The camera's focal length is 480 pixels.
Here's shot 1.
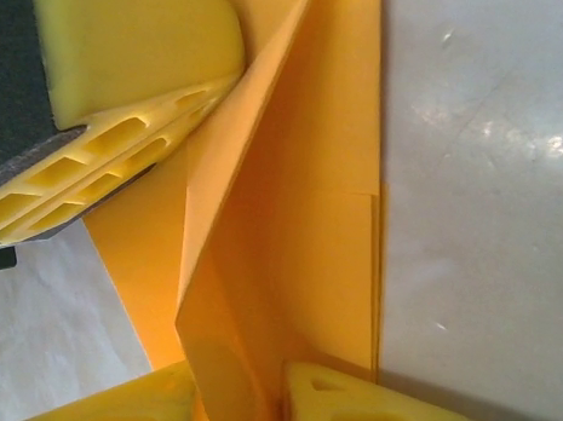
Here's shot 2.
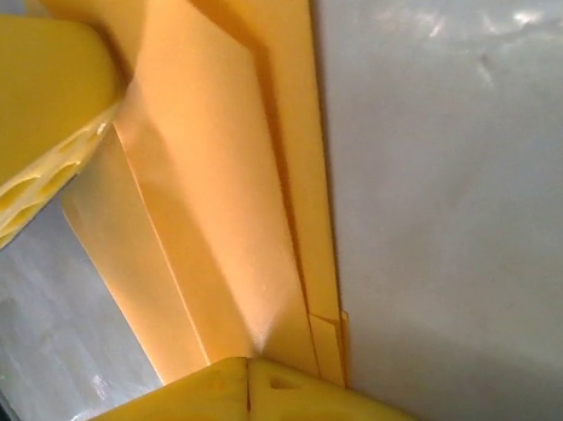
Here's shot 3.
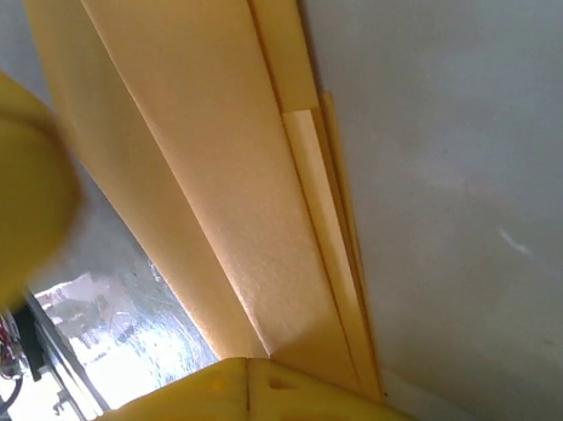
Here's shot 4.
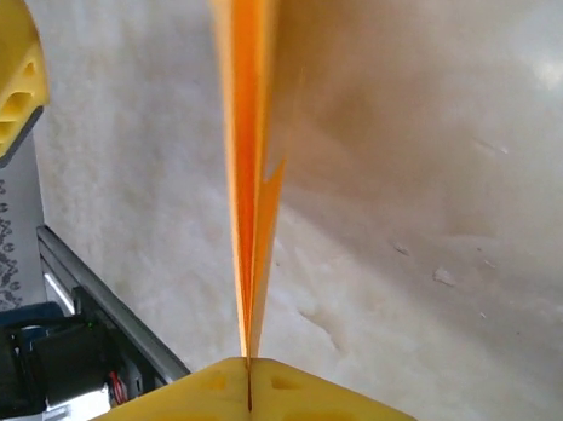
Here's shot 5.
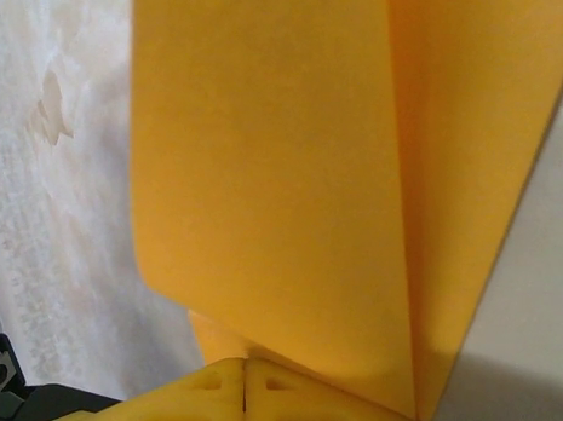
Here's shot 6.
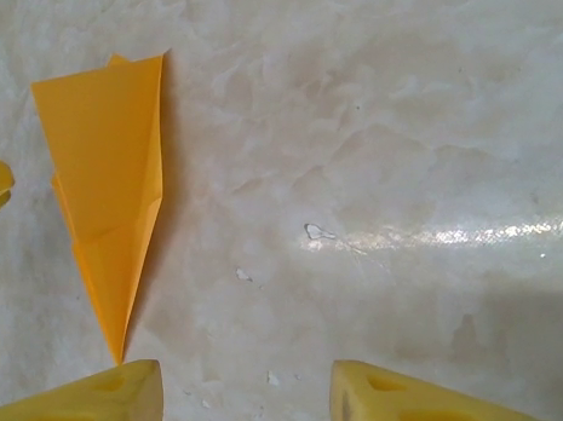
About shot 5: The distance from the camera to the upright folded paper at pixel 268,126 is 0.068 m.
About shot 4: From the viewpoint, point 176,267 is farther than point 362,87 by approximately 0.141 m.
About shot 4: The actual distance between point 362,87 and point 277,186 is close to 0.057 m.
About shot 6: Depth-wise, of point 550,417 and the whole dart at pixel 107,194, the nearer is point 550,417.
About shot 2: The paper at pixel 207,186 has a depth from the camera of 0.083 m.
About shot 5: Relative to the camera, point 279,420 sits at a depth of 0.069 m.
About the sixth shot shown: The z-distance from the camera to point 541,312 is 0.168 m.
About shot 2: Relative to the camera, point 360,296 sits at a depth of 0.071 m.
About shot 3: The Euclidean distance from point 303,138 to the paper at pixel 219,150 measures 0.019 m.
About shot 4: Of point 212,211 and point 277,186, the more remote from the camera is point 212,211.
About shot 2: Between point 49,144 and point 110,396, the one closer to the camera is point 49,144.
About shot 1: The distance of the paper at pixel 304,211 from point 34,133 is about 0.049 m.
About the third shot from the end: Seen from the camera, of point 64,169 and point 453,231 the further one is point 64,169.
